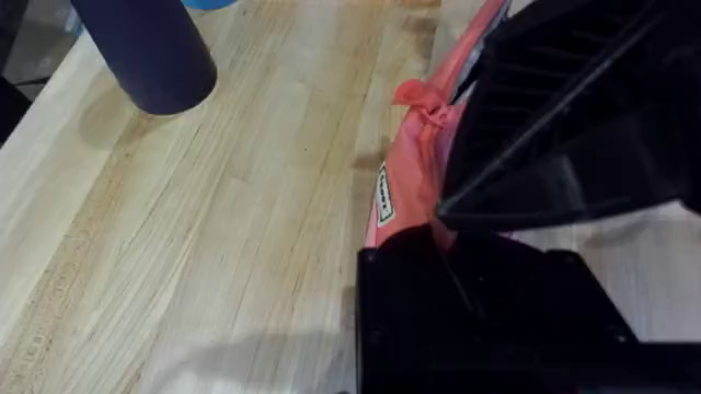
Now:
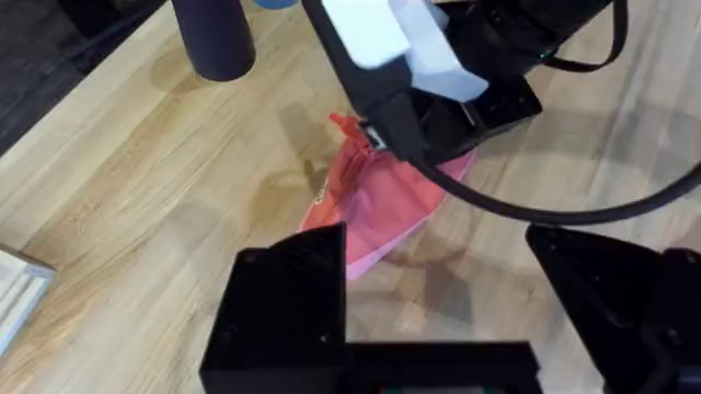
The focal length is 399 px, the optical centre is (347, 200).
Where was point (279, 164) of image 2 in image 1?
[299, 192]
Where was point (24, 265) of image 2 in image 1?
out of view
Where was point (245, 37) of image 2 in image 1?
[196, 39]
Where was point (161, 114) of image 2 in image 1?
[111, 179]
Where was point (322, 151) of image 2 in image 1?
[350, 155]
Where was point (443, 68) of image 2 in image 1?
out of view
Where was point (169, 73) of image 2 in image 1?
[106, 124]
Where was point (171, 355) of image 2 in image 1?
out of view
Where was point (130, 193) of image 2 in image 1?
[96, 305]
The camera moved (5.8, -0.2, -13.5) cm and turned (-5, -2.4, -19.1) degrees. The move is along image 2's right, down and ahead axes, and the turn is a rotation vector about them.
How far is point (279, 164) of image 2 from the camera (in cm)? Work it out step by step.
Match in image 1: (299, 192)
Lens distortion: small
Corrected for the turn = (299, 192) rotated by (5, 2.4, 19.1) degrees = (326, 145)
Disparity in x = 326 - 279 = 47 px
Pixels from centre = 326 - 347 = -21 px
Depth = (focal length * move right - pixels from centre * move ahead) / disparity = (399 * 5.8 - (-21) * (-13.5)) / 47 = (2314.2 - 283.5) / 47 = 2030.7 / 47 = 43.2 cm
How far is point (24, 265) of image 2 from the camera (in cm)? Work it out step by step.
Match in image 1: out of view, so can't triangulate
Estimated depth ≈ 33.2 cm
